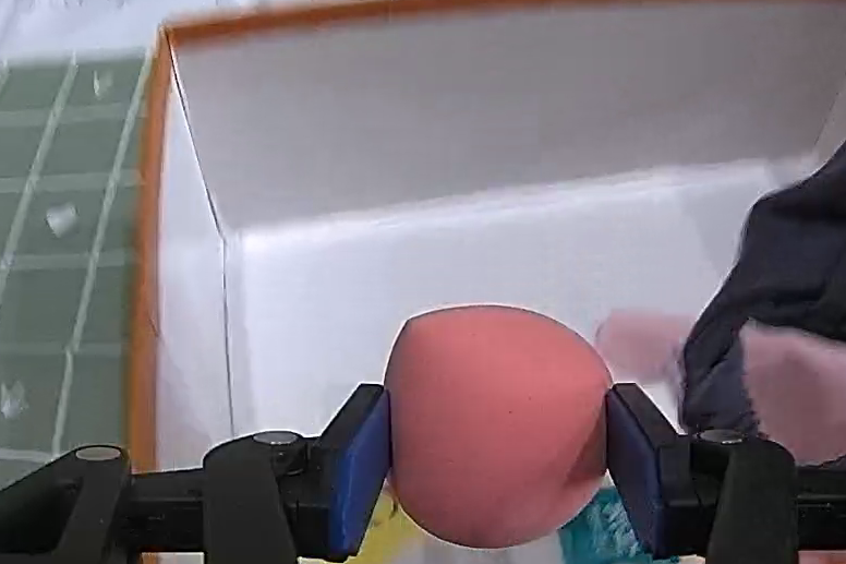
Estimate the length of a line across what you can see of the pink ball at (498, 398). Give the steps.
Physical size ≈ 4.2 cm
Opposite edges: (498, 307), (498, 547)
Apparent size = 547 − 307 = 240 px
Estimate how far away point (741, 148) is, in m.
0.37
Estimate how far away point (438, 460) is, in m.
0.13
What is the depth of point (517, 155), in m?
0.34
